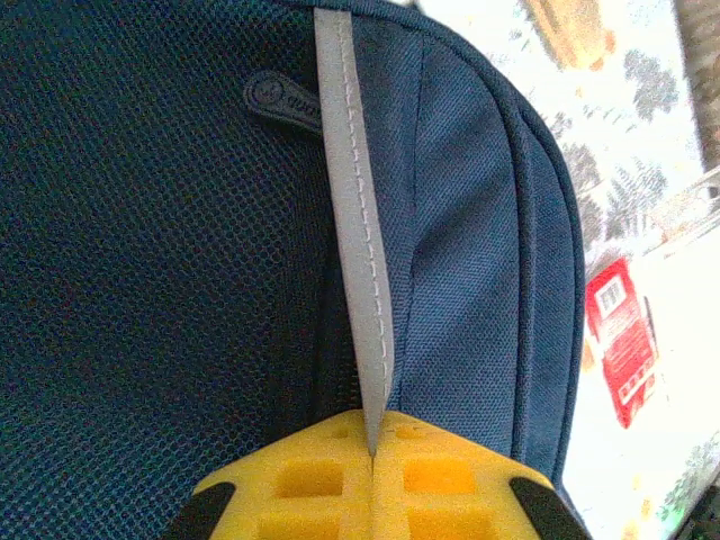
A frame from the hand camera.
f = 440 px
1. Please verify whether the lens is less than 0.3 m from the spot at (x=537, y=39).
no
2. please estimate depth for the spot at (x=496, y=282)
0.14 m
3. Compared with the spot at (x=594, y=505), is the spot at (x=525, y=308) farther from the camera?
no
